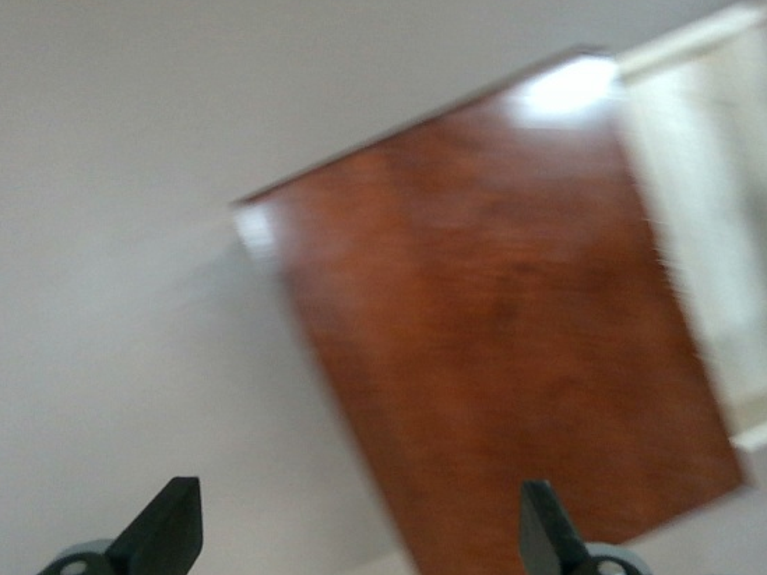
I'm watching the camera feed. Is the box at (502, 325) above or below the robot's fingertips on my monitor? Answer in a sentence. The box at (502, 325) appears above the robot's fingertips in the shot.
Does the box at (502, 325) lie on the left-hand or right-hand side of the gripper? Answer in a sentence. For the box at (502, 325), it's right.
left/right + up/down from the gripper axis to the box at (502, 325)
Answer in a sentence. Go 85 mm right and 28 mm up.
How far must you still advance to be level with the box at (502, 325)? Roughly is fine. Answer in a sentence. That'd be 214 mm.
